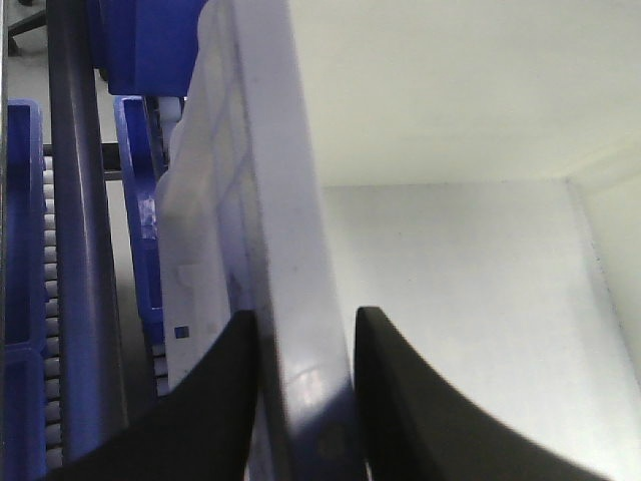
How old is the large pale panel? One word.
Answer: Unknown
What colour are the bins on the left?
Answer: Blue
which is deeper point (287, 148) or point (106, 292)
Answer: Point (106, 292)
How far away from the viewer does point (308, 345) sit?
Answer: 10.0 centimetres
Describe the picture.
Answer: A blurry close-up shows a grey bar running down the middle with dark gripper fingers at the bottom, a pale panel on the right, and blue bins and dark rails on the left.
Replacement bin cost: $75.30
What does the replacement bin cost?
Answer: $75.30
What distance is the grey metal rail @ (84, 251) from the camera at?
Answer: 39.6 centimetres
